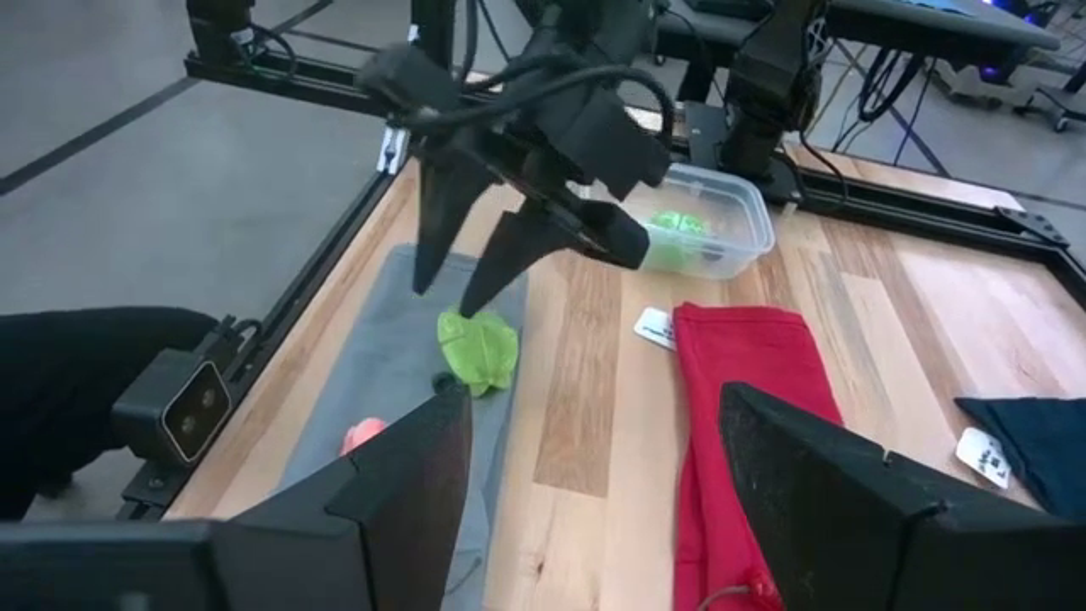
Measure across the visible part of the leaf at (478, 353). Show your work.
True size ≈ 4.7 cm
Edge pixels: (443, 353), (516, 353)
Apparent size = 516 − 443 = 73 px
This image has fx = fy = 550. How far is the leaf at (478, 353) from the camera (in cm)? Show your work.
Distance = focal length × true size ÷ apparent size = 550 × 4.7 ÷ 73 = 35.4 cm
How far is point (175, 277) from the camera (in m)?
1.520
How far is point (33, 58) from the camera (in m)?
2.269
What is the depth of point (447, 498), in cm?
8.6
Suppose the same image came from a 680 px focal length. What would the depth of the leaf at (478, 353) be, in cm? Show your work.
Distance = focal length × true size ÷ apparent size = 680 × 4.7 ÷ 73 = 43.8 cm
